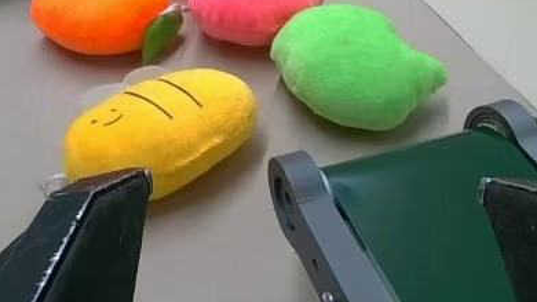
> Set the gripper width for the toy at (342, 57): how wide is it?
90mm.
